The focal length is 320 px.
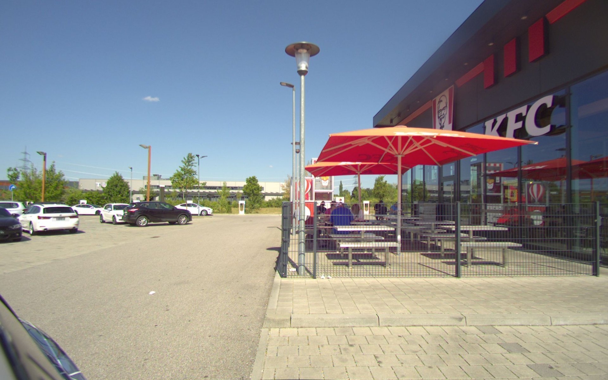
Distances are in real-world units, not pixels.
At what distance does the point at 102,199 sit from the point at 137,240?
1501 inches

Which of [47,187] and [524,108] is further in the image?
[47,187]

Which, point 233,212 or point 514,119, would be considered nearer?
point 514,119

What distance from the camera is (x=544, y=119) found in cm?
835

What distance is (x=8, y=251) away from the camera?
1020 centimetres

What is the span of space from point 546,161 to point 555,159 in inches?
11.8

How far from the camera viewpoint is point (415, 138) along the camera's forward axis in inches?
332

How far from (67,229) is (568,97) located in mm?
19529

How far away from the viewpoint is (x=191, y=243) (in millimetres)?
11398

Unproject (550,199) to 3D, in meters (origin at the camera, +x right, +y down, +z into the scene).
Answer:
(12.98, 0.54, 16.35)

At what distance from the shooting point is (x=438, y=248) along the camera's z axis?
29.8 feet

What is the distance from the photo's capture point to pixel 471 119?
11614 millimetres

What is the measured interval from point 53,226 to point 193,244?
8362mm

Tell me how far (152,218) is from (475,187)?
66.4ft

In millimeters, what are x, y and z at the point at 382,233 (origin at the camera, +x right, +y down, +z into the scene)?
(3591, 1856, 13665)

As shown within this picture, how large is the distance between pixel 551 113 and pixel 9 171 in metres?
56.8

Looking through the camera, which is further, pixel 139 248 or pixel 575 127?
pixel 139 248

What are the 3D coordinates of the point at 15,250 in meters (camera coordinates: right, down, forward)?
(-9.39, 1.97, 10.46)

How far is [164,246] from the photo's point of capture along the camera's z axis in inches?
433

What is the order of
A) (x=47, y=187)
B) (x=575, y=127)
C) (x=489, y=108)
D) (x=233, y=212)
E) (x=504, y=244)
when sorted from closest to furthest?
(x=575, y=127)
(x=504, y=244)
(x=489, y=108)
(x=47, y=187)
(x=233, y=212)

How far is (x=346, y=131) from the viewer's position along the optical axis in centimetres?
619

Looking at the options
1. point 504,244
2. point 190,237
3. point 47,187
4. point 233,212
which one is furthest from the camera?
point 233,212

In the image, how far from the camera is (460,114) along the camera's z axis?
12268 millimetres
